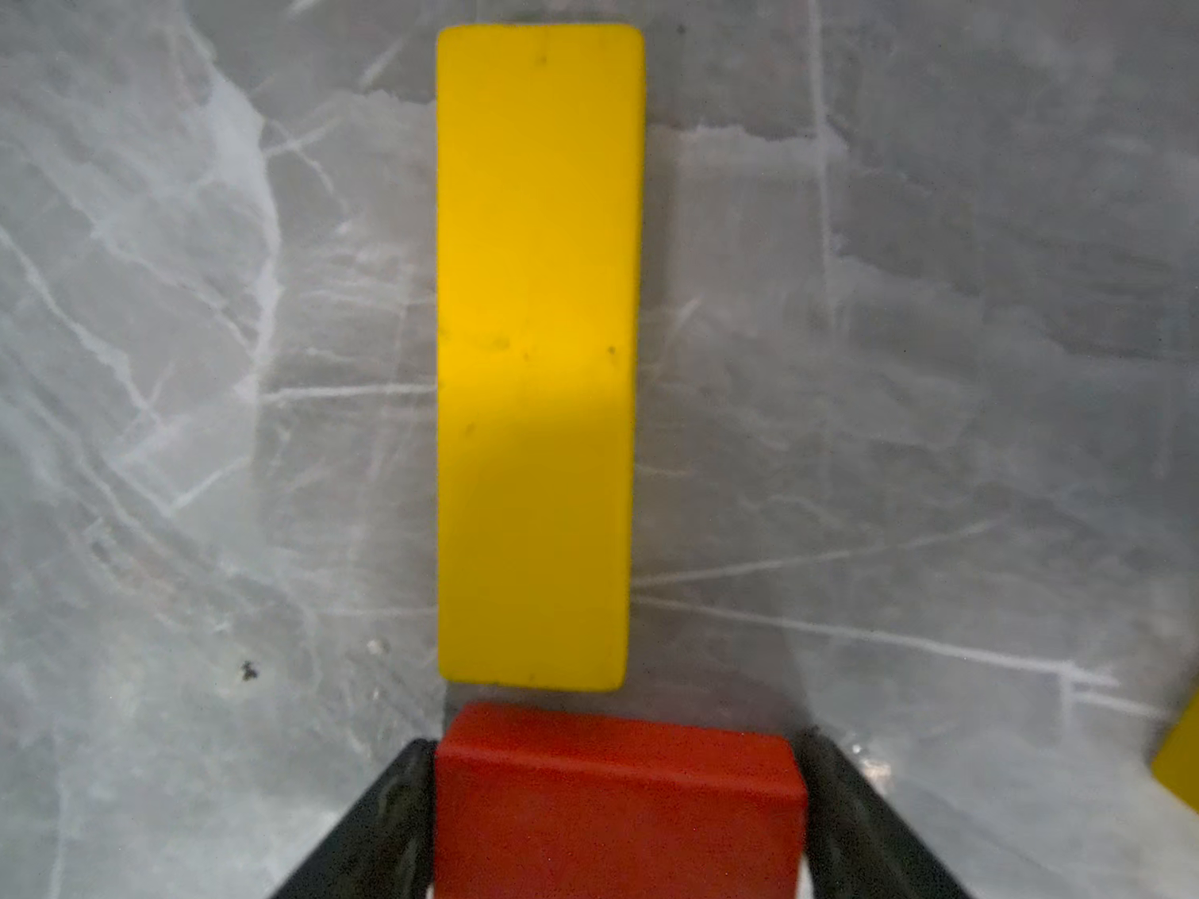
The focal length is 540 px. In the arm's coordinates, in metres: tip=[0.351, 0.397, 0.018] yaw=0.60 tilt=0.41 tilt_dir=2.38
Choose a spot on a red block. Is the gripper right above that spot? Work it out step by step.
Red block: pixel (617, 824)
Spot straight below the gripper: (598, 772)
Error right in the picture ~ 0.004 m
Error up in the picture ~ -0.001 m
Picture right, in the arm's axes = (cos(yaw), sin(yaw)) = (cos(0.60), sin(0.60)) = (0.825, 0.565)
Picture up, in the arm's axes = (-sin(yaw), cos(yaw)) = (-0.565, 0.825)
Move = error right * picture right + error up * picture up = 0.004 * (0.825, 0.565) + (-0.001) * (-0.565, 0.825) = (0.004, 0.001) m
Goal = tip + move = (0.351, 0.397) + (0.004, 0.001) = (0.355, 0.398) m
Length of the move = sqrt(0.004**2 + 0.001**2) = 0.004 m
Lined up (within 0.02 m)? 0.004 < 0.02, so yes
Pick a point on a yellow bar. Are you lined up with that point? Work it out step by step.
Yellow bar: pixel (535, 355)
Spot straight below the gripper: (598, 772)
Error right in the picture ~ -0.009 m
Error up in the picture ~ 0.067 m
Picture right, in the arm's axes = (cos(yaw), sin(yaw)) = (cos(0.60), sin(0.60)) = (0.825, 0.565)
Picture up, in the arm's axes = (-sin(yaw), cos(yaw)) = (-0.565, 0.825)
Move = error right * picture right + error up * picture up = -0.009 * (0.825, 0.565) + 0.067 * (-0.565, 0.825) = (-0.045, 0.050) m
Goal = tip + move = (0.351, 0.397) + (-0.045, 0.050) = (0.306, 0.447) m
Length of the move = sqrt((-0.045)**2 + 0.050**2) = 0.067 m
Lined up (within 0.02 m)? 0.067 >= 0.02, so no
